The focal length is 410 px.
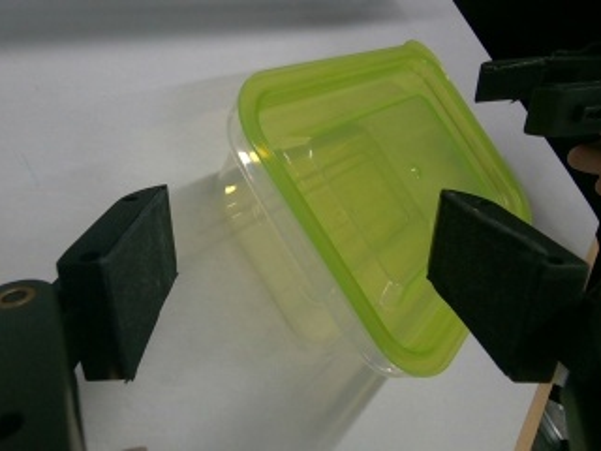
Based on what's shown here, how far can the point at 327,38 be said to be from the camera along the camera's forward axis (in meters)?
0.267

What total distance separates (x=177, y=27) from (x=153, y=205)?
135 millimetres

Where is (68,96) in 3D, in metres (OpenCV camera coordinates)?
(-0.085, -0.047, 0.144)

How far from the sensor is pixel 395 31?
0.331 m

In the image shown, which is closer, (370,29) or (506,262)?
(506,262)

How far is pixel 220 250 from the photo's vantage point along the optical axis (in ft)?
0.517

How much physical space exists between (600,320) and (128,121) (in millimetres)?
155

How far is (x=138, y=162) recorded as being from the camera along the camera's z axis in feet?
0.495

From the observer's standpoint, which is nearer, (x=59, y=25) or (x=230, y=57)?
(x=59, y=25)

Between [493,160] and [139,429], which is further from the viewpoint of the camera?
[493,160]

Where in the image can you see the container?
(367, 217)

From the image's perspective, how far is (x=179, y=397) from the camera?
0.415 ft

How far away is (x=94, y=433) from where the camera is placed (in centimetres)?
10.9

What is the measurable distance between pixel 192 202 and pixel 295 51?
0.426 feet

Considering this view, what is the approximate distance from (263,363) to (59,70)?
13.2 centimetres

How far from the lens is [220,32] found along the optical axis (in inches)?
8.16

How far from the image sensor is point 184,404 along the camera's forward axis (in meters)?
0.127

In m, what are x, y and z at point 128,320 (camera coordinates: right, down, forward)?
(-0.033, 0.018, 0.077)
